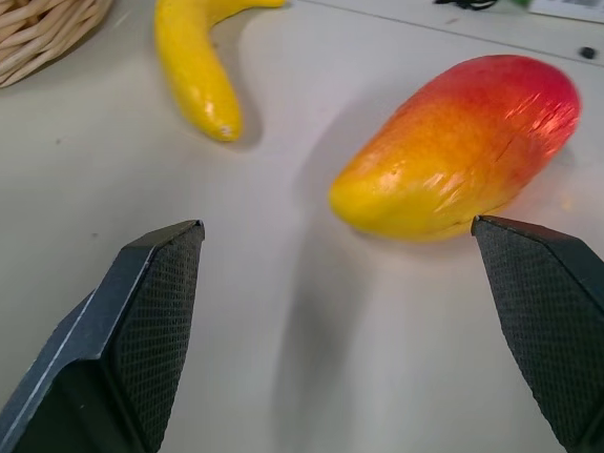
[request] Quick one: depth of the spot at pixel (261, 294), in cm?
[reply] 15.6 cm
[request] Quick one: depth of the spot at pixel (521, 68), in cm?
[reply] 15.7 cm
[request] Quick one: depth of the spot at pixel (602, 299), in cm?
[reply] 6.3 cm
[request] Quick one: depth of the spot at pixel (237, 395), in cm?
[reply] 13.4 cm
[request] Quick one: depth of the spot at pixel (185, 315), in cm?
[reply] 8.6 cm
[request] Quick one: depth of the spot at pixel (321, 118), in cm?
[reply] 21.8 cm
